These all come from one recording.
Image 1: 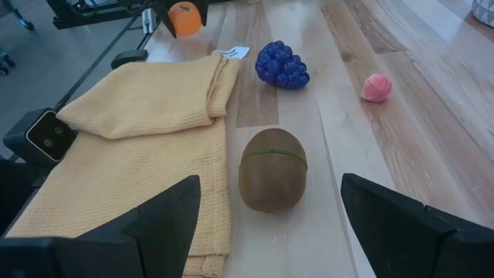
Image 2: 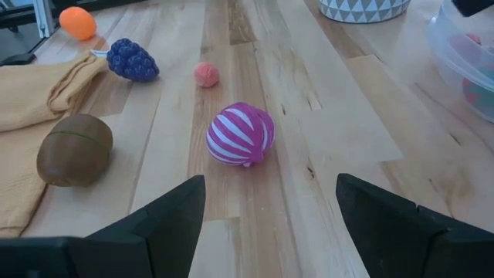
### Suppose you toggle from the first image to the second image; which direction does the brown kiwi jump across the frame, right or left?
left

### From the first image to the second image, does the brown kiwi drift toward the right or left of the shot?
left

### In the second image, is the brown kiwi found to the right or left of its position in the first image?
left

